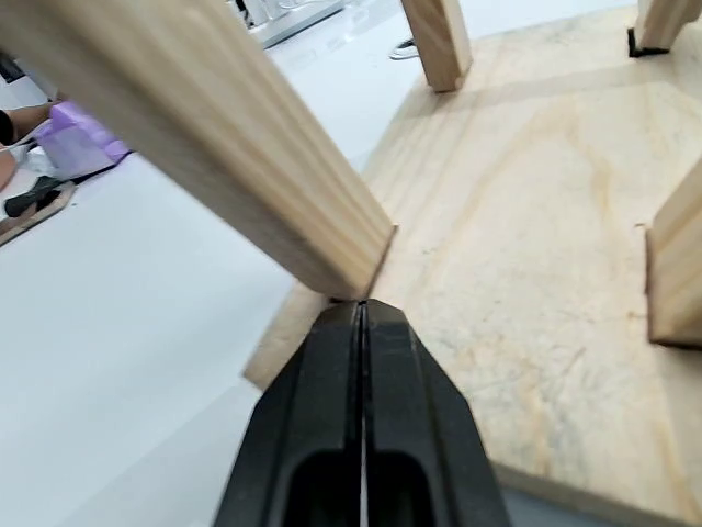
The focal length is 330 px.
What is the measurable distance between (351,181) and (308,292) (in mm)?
40

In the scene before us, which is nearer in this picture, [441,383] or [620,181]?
[441,383]

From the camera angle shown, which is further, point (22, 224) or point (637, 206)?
point (22, 224)

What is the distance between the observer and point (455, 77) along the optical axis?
0.182 metres

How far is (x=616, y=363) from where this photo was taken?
0.238 ft

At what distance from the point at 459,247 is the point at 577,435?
0.196 ft

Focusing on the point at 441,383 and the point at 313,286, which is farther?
the point at 313,286

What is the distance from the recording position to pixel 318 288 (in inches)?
4.16

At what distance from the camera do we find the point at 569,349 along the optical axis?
7.7 cm

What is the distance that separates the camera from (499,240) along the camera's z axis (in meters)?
0.104

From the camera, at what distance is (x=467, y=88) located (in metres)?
0.183

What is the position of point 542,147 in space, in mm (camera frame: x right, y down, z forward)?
(69, -52, 125)

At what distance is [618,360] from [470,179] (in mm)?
80

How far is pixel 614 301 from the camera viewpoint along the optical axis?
8.1 cm

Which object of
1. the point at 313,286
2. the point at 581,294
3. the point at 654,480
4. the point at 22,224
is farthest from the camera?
the point at 22,224

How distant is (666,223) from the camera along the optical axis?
0.078 m

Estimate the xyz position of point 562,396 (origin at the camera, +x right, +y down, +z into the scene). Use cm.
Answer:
(4.4, 2.4, 7.2)

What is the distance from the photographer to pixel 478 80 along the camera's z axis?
0.184 m

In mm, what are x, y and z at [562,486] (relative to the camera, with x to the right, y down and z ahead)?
(40, 39, 65)

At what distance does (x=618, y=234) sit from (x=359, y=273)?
73 mm

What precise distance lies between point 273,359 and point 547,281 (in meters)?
0.083

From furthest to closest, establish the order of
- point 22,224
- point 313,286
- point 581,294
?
1. point 22,224
2. point 313,286
3. point 581,294

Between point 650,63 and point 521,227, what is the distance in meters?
0.117
